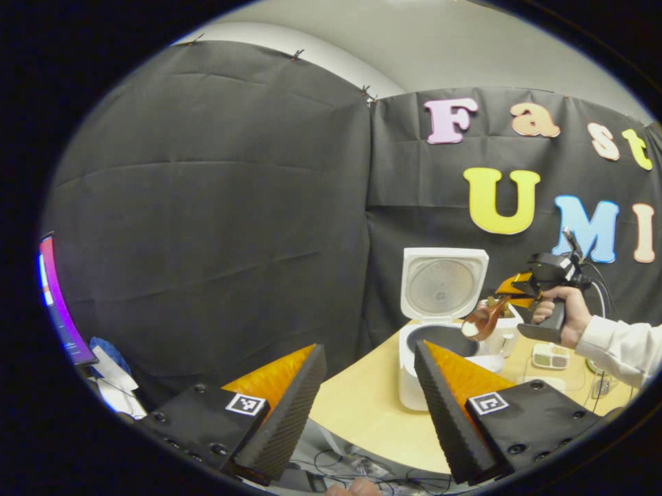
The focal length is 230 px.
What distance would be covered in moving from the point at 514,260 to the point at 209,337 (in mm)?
1277

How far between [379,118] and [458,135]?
523 mm

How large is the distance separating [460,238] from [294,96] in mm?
1102

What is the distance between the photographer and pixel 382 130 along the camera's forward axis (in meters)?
1.12

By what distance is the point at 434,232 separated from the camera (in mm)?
979

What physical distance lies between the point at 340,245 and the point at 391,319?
578mm

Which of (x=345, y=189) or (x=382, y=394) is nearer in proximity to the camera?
(x=382, y=394)

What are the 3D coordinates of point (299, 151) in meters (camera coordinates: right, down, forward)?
(-0.150, -0.465, 0.859)

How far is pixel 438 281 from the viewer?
570 millimetres

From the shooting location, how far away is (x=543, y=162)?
54.6 centimetres

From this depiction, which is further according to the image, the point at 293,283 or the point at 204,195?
the point at 293,283

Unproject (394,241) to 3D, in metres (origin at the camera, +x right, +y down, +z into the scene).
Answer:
(0.331, -0.040, 1.124)

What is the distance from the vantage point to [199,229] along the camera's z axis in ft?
2.05

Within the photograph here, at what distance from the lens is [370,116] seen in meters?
1.15

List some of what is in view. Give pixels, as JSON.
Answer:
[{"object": "round table", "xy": [361, 420]}, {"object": "wooden spoon", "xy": [482, 320]}, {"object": "rice cooker", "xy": [412, 375]}]

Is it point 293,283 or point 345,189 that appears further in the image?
point 345,189

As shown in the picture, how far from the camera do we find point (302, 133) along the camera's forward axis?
0.85 m

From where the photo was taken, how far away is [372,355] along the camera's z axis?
2.234 ft
